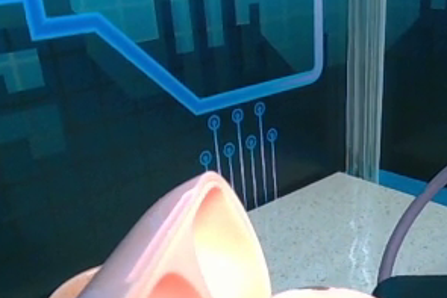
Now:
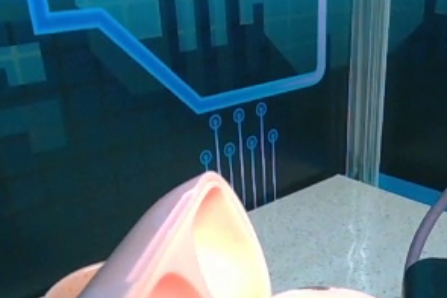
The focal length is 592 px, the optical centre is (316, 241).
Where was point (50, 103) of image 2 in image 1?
[49, 108]
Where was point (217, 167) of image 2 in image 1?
[217, 167]
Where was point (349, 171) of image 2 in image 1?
[349, 168]
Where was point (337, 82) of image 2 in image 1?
[334, 80]
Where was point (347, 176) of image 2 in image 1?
[348, 173]
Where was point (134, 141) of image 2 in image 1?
[133, 144]
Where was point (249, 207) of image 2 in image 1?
[249, 207]
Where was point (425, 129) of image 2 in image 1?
[423, 124]
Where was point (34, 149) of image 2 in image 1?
[34, 154]
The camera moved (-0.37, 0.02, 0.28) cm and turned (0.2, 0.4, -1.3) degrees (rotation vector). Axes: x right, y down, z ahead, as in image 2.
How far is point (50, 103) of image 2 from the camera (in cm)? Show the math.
Match in image 1: (49, 108)
Lens distortion: small
Corrected for the turn = (49, 108) rotated by (-0.2, -0.4, 1.3) degrees = (47, 104)
Parallax in x = 47 - 50 = -3 px, too small to triangulate
Depth ≈ 54.4 cm
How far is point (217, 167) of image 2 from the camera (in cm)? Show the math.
Match in image 1: (217, 167)
Lens distortion: small
Corrected for the turn = (217, 167) rotated by (-0.2, -0.4, 1.3) degrees = (214, 167)
Parallax in x = 214 - 217 = -3 px, too small to triangulate
Depth ≈ 72.0 cm
